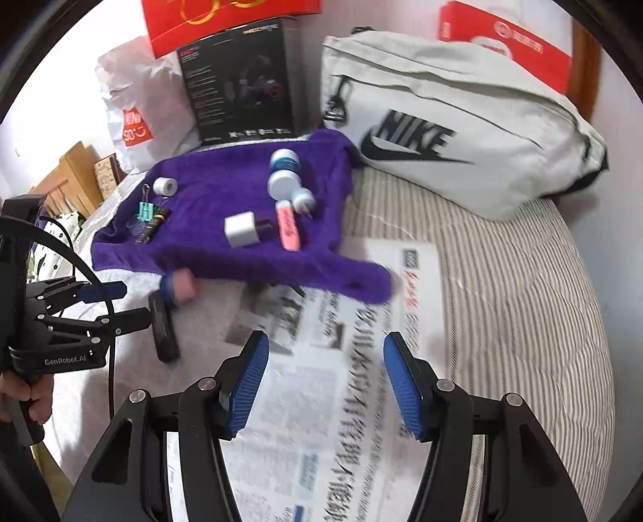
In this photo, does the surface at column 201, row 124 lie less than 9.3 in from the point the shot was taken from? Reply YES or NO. NO
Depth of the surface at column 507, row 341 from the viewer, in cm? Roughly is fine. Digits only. 17
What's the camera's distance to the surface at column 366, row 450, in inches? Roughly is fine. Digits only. 5
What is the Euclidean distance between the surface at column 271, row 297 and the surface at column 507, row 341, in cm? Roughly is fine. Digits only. 21
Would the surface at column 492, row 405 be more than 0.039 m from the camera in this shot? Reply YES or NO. YES
